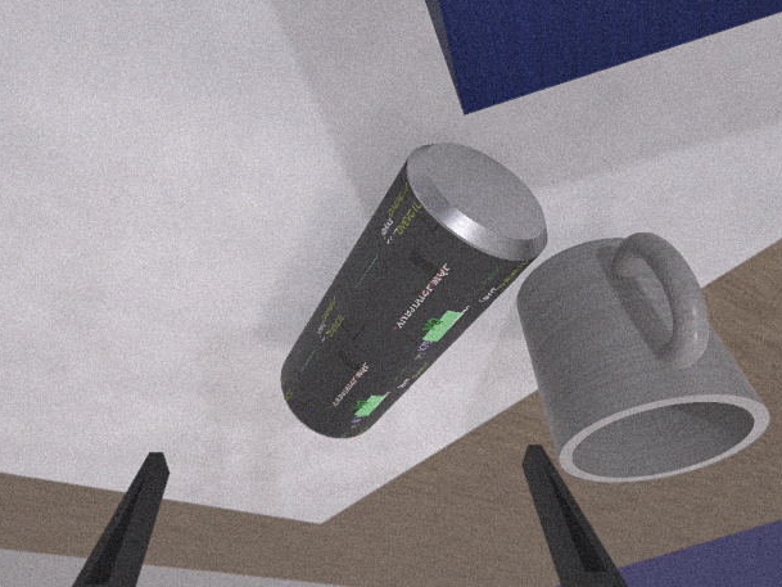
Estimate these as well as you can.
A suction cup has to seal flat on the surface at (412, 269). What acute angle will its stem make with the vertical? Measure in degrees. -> 39
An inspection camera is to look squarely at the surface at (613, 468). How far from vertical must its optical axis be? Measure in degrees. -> 89
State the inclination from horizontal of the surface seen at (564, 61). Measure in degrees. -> 0
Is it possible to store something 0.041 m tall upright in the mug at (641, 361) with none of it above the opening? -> Yes.
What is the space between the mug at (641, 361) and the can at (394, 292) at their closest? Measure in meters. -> 0.036
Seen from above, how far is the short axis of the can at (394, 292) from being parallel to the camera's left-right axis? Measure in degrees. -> 31
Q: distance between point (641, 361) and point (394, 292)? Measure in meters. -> 0.090
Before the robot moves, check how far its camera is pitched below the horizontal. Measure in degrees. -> 41
